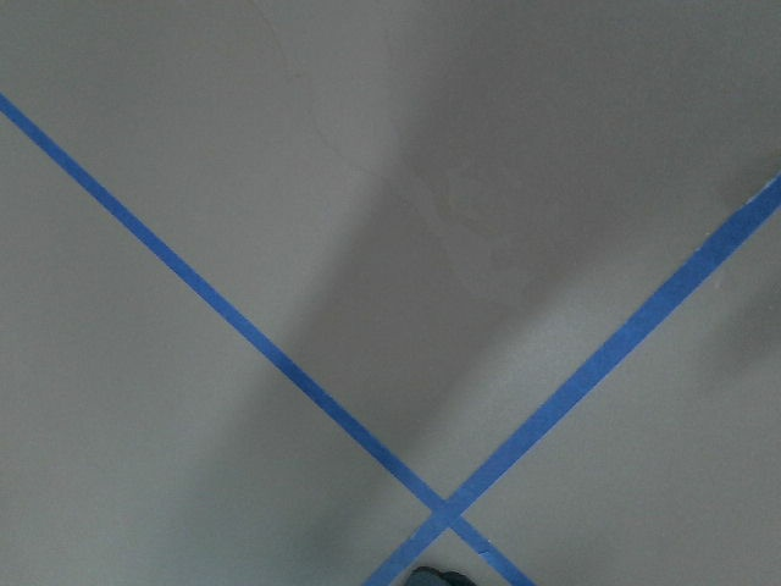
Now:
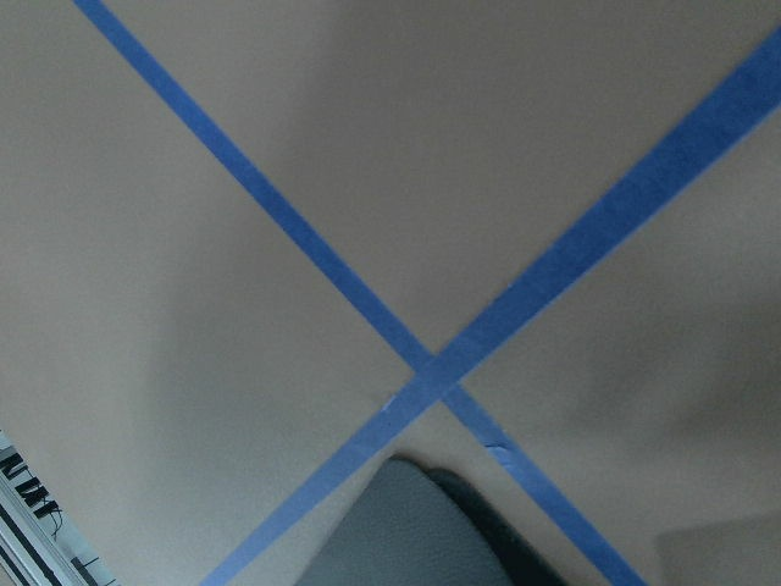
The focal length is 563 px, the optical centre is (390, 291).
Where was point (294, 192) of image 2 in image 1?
[354, 409]
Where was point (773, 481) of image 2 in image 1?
[625, 549]
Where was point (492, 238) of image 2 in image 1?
[477, 435]
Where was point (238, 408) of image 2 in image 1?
[293, 552]
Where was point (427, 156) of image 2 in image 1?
[440, 394]
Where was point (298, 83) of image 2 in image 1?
[362, 353]
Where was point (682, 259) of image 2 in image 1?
[569, 444]
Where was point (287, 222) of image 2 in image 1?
[348, 426]
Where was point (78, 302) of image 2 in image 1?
[145, 483]
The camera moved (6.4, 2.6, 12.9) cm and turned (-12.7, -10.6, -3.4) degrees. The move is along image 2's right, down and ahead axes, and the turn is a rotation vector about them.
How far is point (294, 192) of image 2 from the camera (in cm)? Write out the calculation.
In image 1: (354, 409)
Lens distortion: small
With the camera's turn undone = (354, 409) rotated by (12.7, 10.6, 3.4) degrees = (455, 283)
Disparity in x = 455 - 294 = 161 px
Pixels from centre = 455 - 390 = 65 px
Depth = (focal length · move right - pixels from centre · move ahead) / disparity = (563 · 6.4 - 65 · 12.9) / 161 = (3603.2 - 838.5) / 161 = 2764.7 / 161 = 17.2 cm
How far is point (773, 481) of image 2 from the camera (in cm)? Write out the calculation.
In image 1: (625, 549)
Lens distortion: small
With the camera's turn undone = (625, 549) rotated by (12.7, 10.6, 3.4) degrees = (721, 443)
Disparity in x = 721 - 773 = -52 px
Pixels from centre = 721 - 390 = 331 px
Depth = (focal length · move right - pixels from centre · move ahead) / disparity = (563 · 6.4 - 331 · 12.9) / (-52) = (3603.2 - 4269.9) / (-52) = -666.7 / (-52) = 12.8 cm
